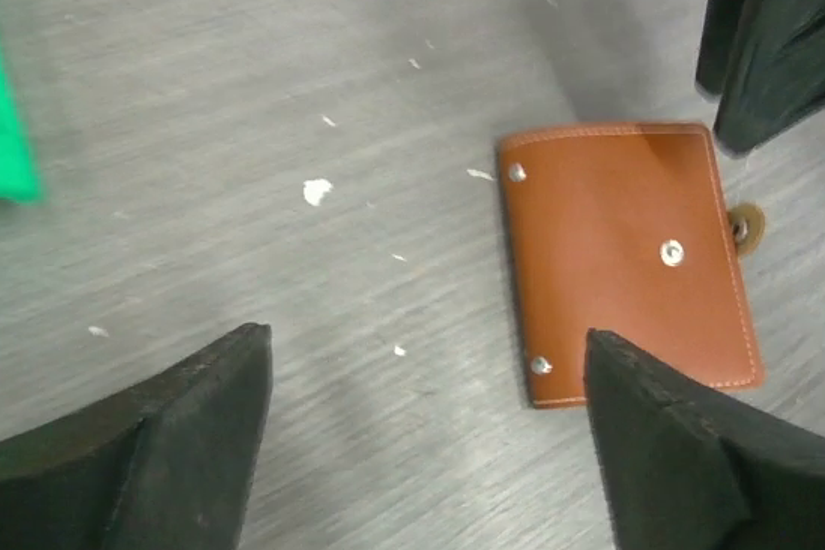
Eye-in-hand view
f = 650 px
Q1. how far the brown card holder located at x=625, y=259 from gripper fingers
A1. 11.5 cm

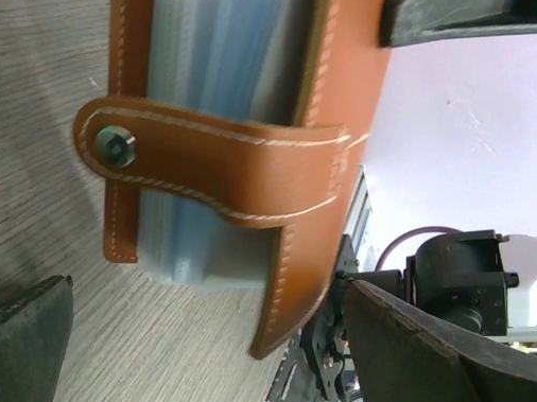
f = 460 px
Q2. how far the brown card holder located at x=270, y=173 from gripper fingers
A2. 5.9 cm

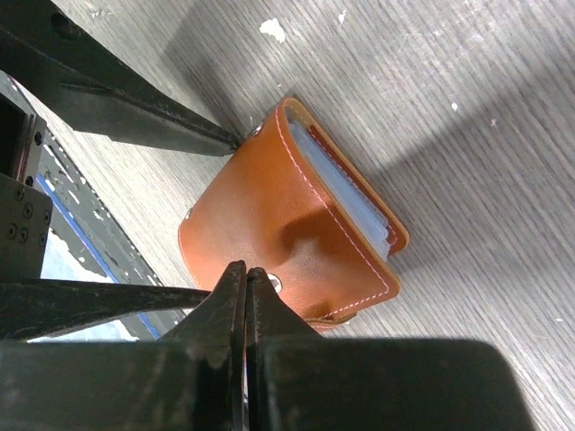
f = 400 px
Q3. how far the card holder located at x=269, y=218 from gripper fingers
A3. 2.3 cm

